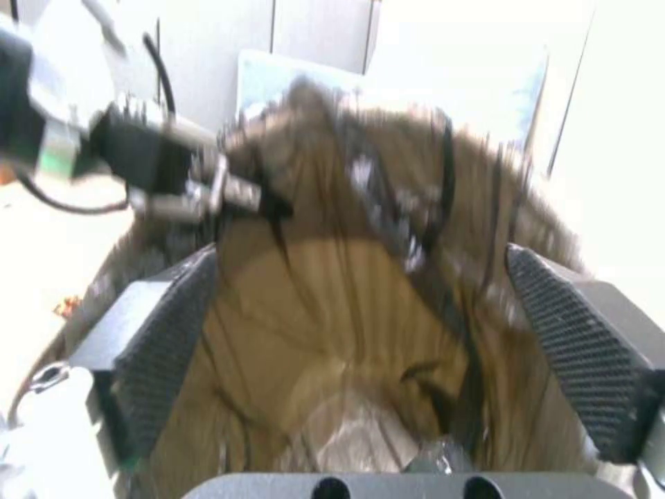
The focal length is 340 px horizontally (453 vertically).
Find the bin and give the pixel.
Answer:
(311, 312)

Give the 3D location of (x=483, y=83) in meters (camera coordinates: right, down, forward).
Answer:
(0.433, -0.362, 0.966)

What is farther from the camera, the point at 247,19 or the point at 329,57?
the point at 329,57

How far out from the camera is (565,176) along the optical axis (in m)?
0.872

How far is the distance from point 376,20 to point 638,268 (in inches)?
63.52

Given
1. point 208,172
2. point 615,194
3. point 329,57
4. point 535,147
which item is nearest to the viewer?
point 208,172

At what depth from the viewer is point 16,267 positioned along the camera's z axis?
0.878 m

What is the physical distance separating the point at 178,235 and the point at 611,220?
92.2 centimetres

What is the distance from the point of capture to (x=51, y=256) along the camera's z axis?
0.957 meters

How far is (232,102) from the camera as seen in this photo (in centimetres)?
163.6

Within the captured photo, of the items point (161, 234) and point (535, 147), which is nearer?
point (161, 234)

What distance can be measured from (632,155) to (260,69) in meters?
1.412

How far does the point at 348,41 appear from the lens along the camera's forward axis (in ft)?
6.185

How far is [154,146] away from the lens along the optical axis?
0.176 metres

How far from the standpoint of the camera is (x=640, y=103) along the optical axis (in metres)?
0.713

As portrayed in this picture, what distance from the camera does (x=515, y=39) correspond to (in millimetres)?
949

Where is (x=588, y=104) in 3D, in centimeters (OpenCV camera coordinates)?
(62.2, -26.7, 81.4)

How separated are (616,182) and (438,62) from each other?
0.552m
